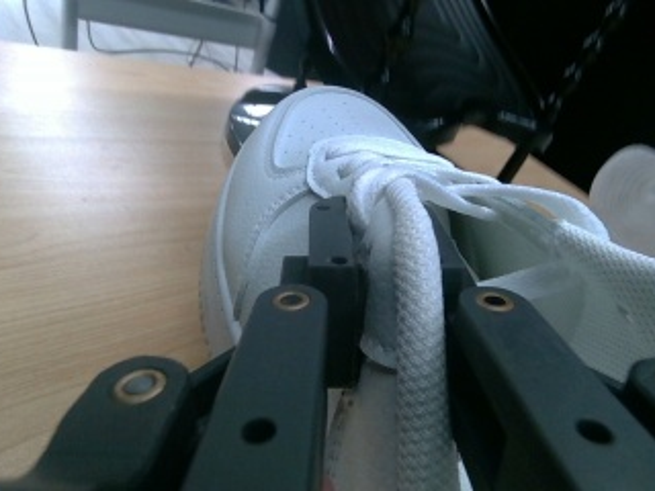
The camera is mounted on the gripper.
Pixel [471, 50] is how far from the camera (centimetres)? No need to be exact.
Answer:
40 centimetres, roughly.
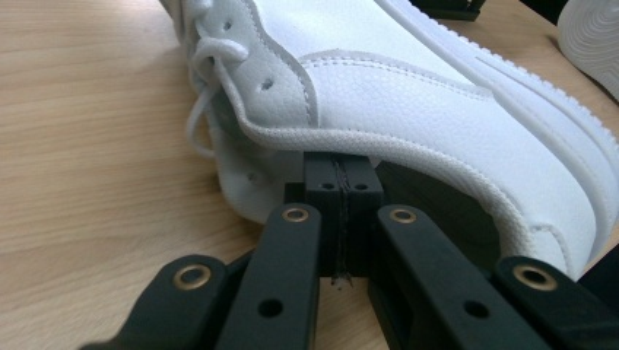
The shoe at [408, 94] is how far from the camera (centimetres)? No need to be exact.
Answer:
10 centimetres, roughly.
